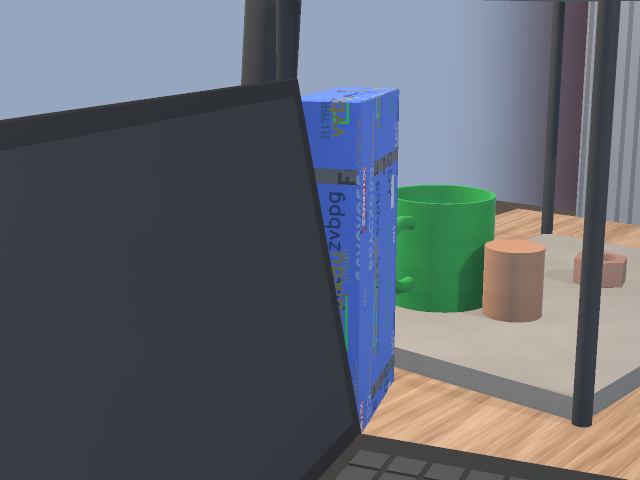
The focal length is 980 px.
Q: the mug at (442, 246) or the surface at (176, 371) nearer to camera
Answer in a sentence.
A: The nearer to the camera, of the mug at (442, 246) and the surface at (176, 371), is the surface at (176, 371).
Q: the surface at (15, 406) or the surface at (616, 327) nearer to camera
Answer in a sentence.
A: The nearer to the camera, of the surface at (15, 406) and the surface at (616, 327), is the surface at (15, 406).
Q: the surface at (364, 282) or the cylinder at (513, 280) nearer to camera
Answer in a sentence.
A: The nearer to the camera, of the surface at (364, 282) and the cylinder at (513, 280), is the surface at (364, 282).
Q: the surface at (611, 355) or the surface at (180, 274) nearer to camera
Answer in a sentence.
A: The nearer to the camera, of the surface at (611, 355) and the surface at (180, 274), is the surface at (180, 274).
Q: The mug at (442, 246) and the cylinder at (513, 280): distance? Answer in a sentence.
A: The cylinder at (513, 280) lies at a distance from the mug at (442, 246) of about 5.6 cm.
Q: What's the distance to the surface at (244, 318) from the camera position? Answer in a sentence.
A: Looking through the camera, the surface at (244, 318) is about 41.2 cm away.
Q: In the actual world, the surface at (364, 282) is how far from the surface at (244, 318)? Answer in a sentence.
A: distance from the surface at (364, 282) to the surface at (244, 318) is roughly 12.4 cm
